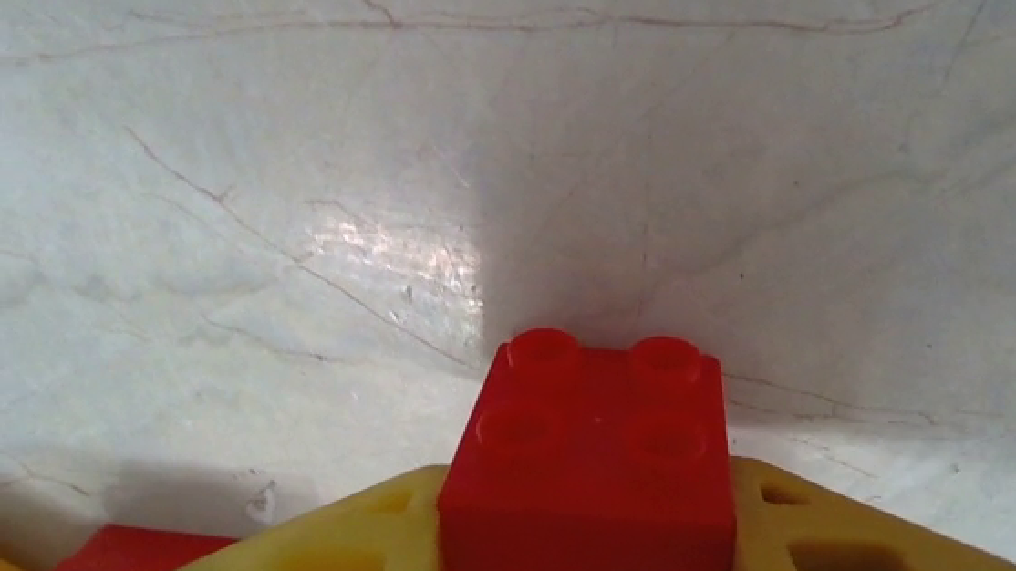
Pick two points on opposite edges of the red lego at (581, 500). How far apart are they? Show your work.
True size: about 3.1 cm
Edges: (438, 500), (732, 500)
Size in the image = 732 - 438 = 294 px
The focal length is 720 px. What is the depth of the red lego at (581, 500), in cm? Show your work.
Depth = focal length * true size / size in the image = 720 * 3.1 / 294 = 7.6 cm
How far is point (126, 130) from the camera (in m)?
0.104
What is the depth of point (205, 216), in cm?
10.7
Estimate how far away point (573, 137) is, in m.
0.092
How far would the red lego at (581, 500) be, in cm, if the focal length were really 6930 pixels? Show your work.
Depth = focal length * true size / size in the image = 6930 * 3.1 / 294 = 73.1 cm
